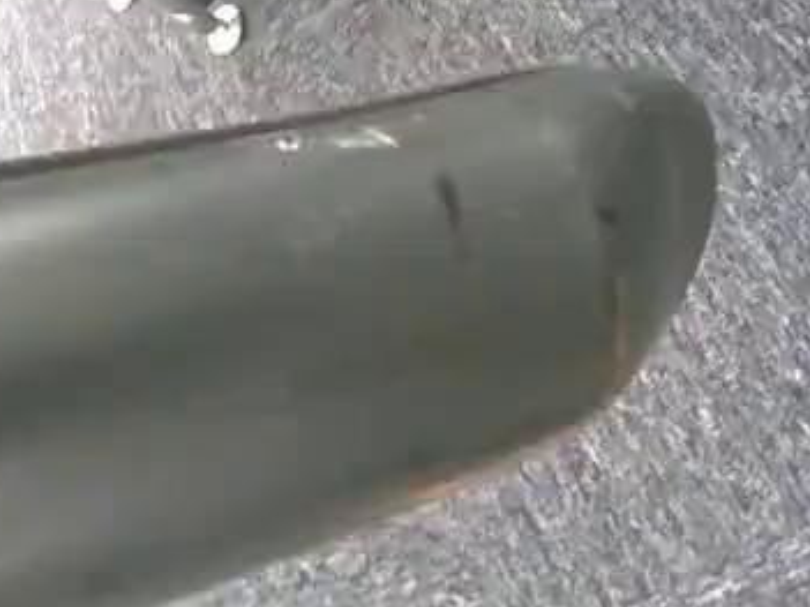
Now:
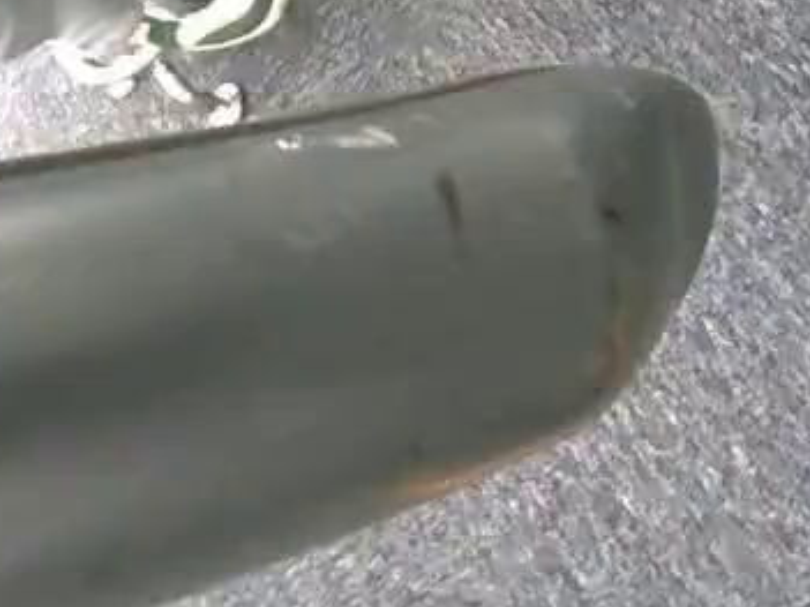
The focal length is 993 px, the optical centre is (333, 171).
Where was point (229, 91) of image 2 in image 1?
[230, 14]
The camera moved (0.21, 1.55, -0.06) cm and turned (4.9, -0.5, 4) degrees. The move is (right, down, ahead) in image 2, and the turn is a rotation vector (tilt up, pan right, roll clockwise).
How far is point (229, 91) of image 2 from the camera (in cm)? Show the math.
Match in image 1: (230, 14)
Lens distortion: small
Corrected for the turn = (230, 14) rotated by (-4.9, 0.5, -4) degrees = (232, 107)
Shift in y = 107 - 91 = 16 px
Pixels from centre = 107 - 171 = -64 px
Depth = (focal length * move down - pixels from centre * move ahead) / shift = (993 * 1.55 - (-64) * (-0.06)) / 16 = (1539.15 - 3.84) / 16 = 1535.31 / 16 = 96.0 cm
